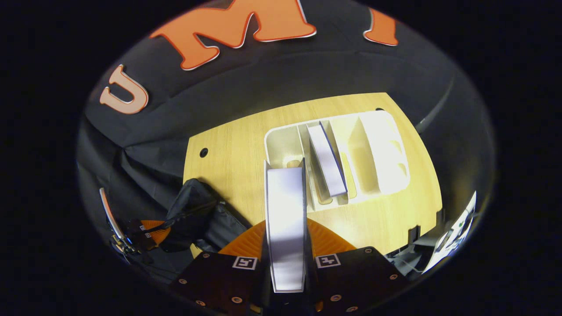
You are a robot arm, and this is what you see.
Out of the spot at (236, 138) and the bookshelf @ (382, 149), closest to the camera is the bookshelf @ (382, 149).
